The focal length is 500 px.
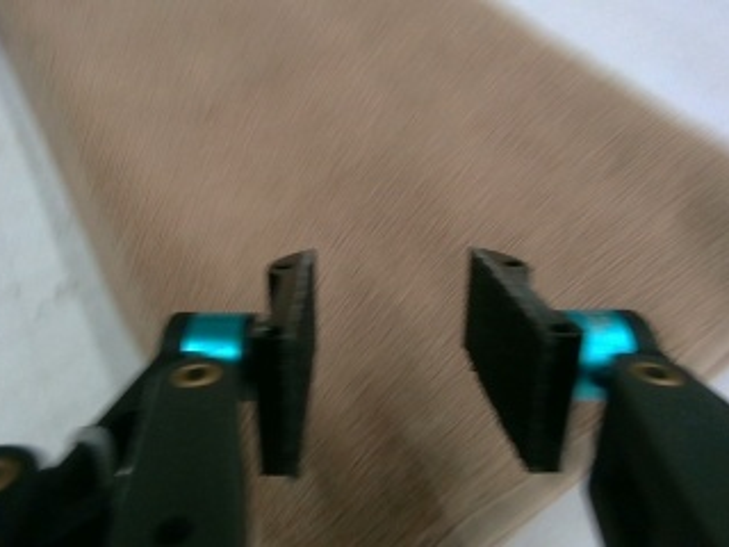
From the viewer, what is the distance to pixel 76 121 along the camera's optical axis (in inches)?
7.92

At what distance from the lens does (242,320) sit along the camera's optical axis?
0.261ft

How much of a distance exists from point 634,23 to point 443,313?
184 mm

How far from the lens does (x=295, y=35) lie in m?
0.214

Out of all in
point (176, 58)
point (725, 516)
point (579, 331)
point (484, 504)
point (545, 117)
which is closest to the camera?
point (725, 516)

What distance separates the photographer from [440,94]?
19.2cm

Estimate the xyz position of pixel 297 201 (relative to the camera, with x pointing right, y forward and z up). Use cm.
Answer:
(-2.3, 17.1, 2.5)

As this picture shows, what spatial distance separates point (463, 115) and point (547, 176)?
40 mm

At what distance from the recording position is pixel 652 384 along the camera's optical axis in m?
0.067

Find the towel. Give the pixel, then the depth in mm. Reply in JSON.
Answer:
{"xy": [372, 137], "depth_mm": 183}

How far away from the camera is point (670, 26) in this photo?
0.762 feet

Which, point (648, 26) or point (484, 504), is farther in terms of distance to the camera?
point (648, 26)

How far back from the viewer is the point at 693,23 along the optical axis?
0.761 feet

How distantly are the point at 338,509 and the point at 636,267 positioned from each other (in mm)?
110

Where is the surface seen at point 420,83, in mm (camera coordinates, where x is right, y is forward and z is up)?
(22, 196, 75)

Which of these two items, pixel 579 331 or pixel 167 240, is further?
pixel 167 240

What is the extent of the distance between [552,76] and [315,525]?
17.6 cm

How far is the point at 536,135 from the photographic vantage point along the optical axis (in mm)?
179
